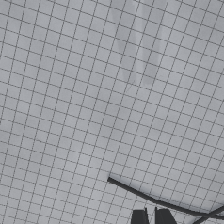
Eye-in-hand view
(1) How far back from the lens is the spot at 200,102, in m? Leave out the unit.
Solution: 0.20
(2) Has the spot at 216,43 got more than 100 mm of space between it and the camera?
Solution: yes
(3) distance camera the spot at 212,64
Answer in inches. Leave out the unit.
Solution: 8
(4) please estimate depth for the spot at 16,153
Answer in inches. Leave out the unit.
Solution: 9
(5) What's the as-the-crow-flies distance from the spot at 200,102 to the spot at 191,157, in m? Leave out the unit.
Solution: 0.04
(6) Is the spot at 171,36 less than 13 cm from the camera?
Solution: no
